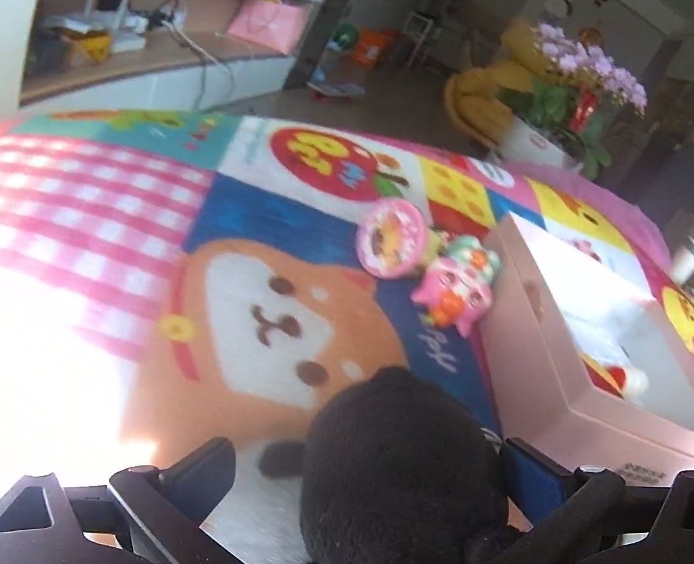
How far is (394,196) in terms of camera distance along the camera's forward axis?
433mm

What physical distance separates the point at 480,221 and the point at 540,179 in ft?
1.660

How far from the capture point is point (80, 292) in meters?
0.200

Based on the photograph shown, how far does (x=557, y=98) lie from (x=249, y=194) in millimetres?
1173

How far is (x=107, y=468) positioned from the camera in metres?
0.147

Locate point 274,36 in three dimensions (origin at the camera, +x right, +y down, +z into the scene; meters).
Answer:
(-0.352, -1.183, 2.005)

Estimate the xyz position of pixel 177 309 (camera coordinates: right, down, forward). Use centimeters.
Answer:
(-8.5, 1.2, 22.3)

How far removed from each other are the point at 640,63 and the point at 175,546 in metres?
6.048

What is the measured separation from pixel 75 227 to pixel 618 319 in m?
0.453

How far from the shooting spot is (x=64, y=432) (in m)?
0.149

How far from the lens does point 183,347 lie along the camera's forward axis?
207mm

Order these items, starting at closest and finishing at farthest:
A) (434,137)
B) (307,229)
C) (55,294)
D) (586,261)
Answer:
(55,294) < (307,229) < (586,261) < (434,137)

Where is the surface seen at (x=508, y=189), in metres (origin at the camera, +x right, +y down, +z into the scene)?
(0.212, -0.125, 0.585)

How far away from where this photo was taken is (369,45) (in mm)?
3928

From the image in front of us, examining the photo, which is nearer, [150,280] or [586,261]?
[150,280]

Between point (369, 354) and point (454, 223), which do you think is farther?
point (454, 223)

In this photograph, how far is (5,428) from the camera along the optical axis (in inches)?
5.38

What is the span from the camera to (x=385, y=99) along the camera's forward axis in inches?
122.77

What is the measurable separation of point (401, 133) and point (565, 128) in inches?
58.89

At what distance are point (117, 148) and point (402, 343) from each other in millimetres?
250

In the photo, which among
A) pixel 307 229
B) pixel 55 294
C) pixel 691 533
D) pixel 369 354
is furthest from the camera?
pixel 307 229

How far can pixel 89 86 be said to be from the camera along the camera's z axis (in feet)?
3.474

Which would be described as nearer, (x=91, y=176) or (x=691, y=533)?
(x=691, y=533)
